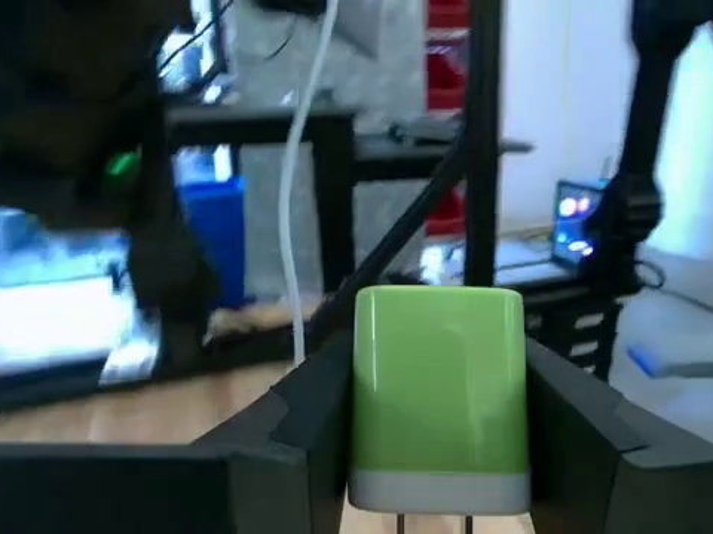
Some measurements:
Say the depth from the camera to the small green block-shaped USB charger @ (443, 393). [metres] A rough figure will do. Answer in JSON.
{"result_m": 0.08}
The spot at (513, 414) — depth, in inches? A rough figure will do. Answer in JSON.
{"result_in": 3}
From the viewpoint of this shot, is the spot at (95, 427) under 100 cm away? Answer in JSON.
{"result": true}
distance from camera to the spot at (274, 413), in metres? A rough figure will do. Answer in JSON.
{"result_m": 0.07}
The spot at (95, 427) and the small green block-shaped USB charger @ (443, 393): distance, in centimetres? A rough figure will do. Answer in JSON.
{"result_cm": 54}
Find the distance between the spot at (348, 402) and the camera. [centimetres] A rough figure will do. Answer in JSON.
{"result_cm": 8}
